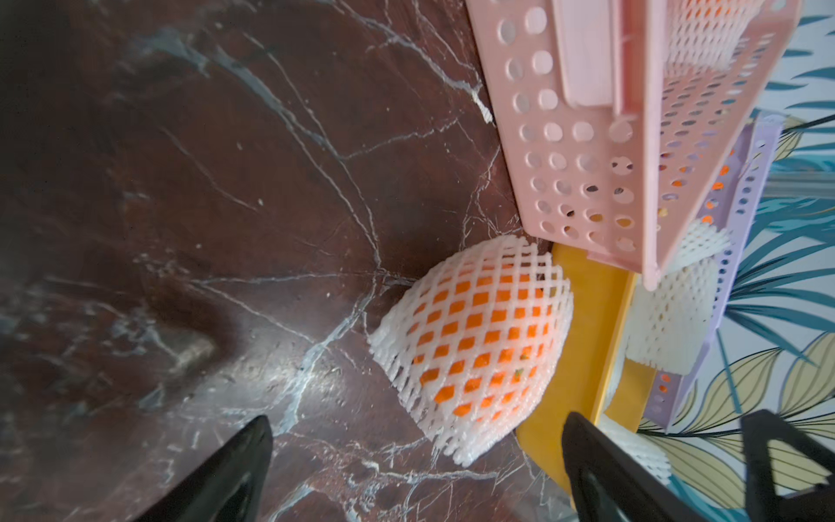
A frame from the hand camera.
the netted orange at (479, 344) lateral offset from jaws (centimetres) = 2.5 to the right
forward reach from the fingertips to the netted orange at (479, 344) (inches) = 1.2
